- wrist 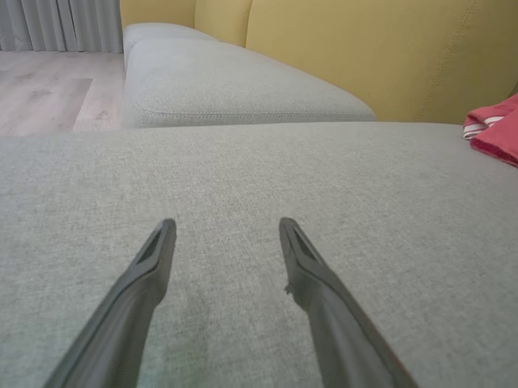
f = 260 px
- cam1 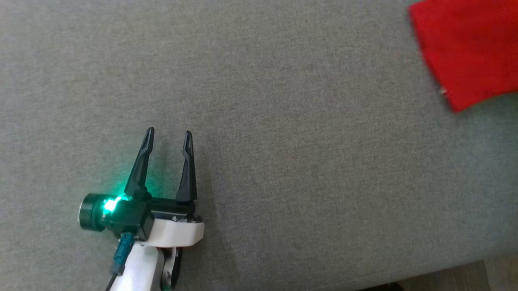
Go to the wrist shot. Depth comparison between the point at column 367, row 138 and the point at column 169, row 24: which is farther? That's the point at column 169, row 24.
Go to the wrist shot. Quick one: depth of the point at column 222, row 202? Depth: 15.6 centimetres.
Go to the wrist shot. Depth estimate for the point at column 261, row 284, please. About 11.4 centimetres from the camera.
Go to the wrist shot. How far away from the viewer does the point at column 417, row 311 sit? It's 11.7 centimetres away.
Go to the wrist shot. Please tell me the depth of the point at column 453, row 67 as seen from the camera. Looks like 59.0 centimetres.
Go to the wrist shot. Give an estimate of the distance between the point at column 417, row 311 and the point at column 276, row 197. About 9.1 centimetres.
